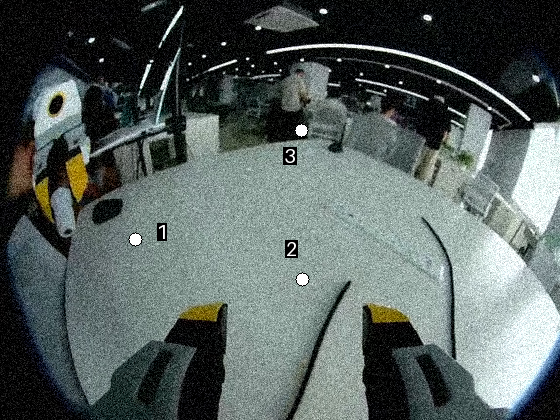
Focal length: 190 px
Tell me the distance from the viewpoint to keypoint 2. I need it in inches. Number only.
9.8
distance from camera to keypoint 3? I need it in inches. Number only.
129.3
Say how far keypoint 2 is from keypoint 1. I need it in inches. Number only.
12.1
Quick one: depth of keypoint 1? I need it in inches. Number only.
10.1
